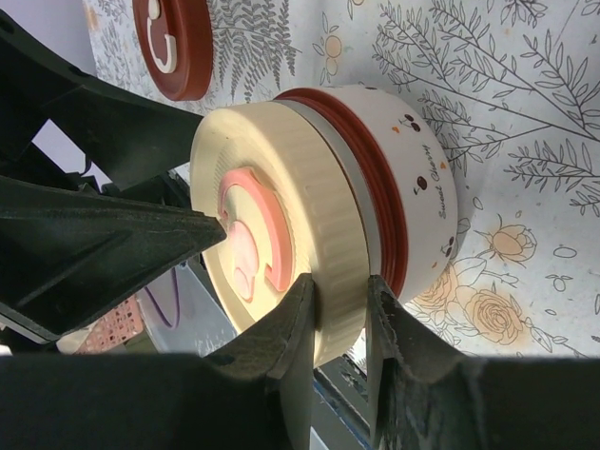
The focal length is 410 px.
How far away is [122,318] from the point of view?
95.1 cm

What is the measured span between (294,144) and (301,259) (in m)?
0.039

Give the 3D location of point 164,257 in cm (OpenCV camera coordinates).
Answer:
(-5.5, 1.3, 17.8)

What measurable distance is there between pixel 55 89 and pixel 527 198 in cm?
22.4

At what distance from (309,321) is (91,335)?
36.84 inches

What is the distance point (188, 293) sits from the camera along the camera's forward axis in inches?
23.11

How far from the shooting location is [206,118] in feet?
0.581

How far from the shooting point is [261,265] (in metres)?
0.171

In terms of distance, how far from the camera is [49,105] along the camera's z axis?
0.219 m

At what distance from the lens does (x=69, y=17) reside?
63.4cm

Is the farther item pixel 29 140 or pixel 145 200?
pixel 145 200

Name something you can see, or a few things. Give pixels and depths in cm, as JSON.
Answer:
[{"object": "low lunch box pot", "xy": [422, 197], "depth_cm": 15.6}, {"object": "dark red lid", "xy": [173, 40], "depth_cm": 33.8}]

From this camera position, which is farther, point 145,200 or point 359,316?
point 145,200

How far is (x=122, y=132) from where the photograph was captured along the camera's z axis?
0.231 m

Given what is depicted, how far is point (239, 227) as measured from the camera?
0.578 feet

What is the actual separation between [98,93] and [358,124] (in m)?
0.138

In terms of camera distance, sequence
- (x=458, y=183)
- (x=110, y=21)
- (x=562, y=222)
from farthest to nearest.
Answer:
(x=110, y=21), (x=458, y=183), (x=562, y=222)

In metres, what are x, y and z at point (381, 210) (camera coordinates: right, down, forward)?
(0.030, -0.005, 0.145)
